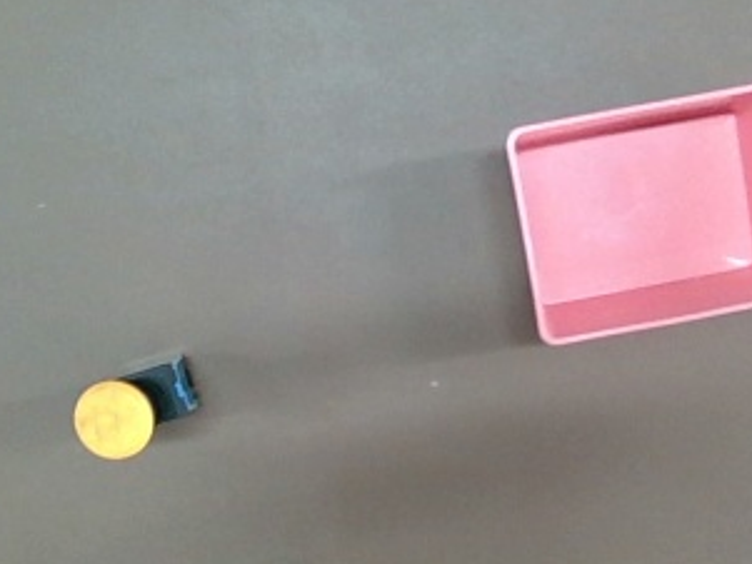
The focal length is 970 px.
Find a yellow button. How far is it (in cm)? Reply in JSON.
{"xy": [116, 418], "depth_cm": 45.4}
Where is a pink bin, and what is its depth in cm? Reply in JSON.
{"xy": [665, 213], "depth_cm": 54.4}
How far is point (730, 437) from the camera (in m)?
0.56
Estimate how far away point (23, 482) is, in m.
0.55
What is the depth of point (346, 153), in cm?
53.3
